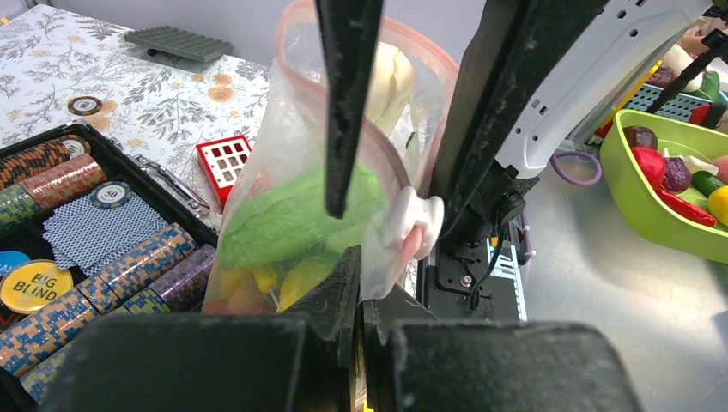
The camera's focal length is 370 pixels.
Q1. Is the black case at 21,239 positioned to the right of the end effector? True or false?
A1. false

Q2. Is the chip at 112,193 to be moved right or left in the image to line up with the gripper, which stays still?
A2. right

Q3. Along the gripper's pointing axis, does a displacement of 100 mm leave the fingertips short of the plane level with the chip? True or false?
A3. true

